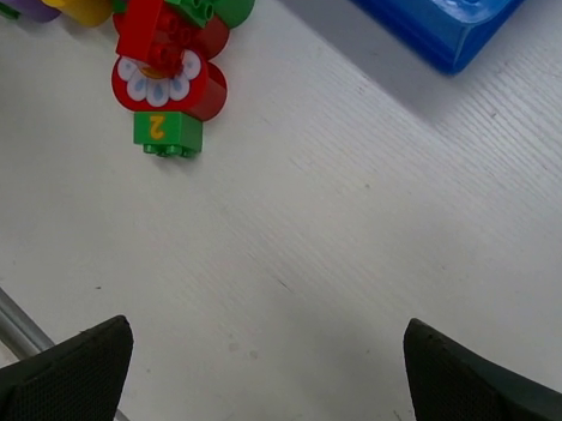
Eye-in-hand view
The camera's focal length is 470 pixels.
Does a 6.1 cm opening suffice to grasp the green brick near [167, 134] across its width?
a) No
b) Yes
b

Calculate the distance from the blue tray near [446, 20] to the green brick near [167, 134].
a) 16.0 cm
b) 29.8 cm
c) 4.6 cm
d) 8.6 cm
a

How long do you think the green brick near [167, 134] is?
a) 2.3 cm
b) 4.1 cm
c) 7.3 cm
b

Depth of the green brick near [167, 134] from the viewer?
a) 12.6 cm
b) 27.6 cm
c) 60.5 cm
b

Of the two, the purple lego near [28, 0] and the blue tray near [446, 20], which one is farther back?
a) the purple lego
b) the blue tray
a

